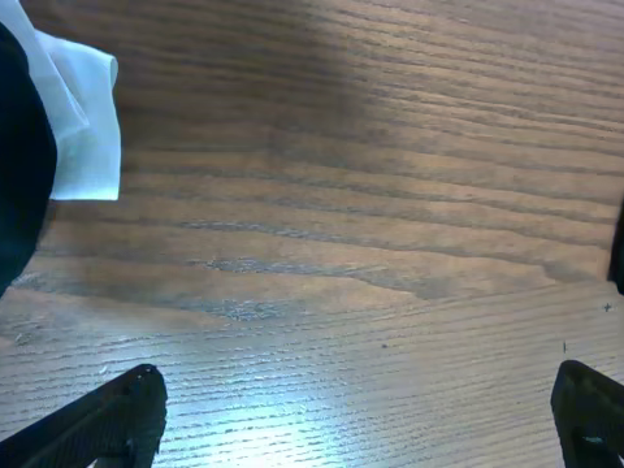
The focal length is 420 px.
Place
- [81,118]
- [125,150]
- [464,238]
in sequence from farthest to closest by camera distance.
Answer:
[464,238] > [125,150] > [81,118]

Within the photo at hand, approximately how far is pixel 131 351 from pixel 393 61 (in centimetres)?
16.6

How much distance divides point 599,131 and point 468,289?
125mm

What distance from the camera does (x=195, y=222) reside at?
6.80 inches

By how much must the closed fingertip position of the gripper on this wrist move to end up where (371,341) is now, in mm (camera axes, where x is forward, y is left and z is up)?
(99, -20, -16)

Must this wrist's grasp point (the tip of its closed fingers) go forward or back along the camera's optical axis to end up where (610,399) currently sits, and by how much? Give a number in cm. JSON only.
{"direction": "back", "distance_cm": 2.6}

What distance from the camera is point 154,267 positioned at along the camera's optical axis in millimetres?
169

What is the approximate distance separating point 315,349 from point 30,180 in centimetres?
12.1

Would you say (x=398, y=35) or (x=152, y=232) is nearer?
(x=152, y=232)

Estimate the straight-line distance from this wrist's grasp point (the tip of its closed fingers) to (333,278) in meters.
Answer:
0.095

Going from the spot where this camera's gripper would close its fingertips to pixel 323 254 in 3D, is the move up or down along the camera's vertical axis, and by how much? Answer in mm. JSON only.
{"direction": "up", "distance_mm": 25}

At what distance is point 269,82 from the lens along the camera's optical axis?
0.179 meters

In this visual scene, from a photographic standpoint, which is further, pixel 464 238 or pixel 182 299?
pixel 464 238

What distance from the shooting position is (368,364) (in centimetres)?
19.4

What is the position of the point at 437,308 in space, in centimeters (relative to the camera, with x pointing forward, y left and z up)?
(20.3, -6.2, -3.7)

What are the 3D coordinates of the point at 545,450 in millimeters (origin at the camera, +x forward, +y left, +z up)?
(224, -131, -122)

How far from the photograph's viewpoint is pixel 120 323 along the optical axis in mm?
167

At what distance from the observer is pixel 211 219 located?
0.572 ft

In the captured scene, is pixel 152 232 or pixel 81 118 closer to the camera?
pixel 81 118

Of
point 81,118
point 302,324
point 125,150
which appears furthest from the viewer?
point 302,324

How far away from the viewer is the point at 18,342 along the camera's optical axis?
0.519 ft

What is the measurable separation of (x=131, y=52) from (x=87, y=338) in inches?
4.27

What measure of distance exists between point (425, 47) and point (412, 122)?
37 millimetres

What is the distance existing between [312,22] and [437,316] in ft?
0.483

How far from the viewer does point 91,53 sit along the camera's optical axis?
146 millimetres

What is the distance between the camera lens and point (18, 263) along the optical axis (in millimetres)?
144

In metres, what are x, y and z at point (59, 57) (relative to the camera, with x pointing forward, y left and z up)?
(0.142, 0.081, 0.057)
